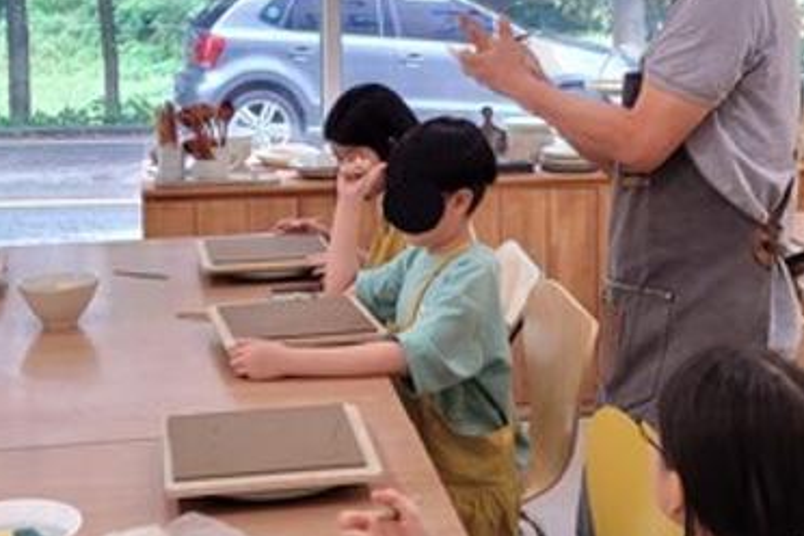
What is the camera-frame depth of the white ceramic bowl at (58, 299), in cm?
223.0
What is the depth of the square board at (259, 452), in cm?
158.7
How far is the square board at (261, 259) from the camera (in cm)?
263.9
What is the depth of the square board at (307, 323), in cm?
215.4
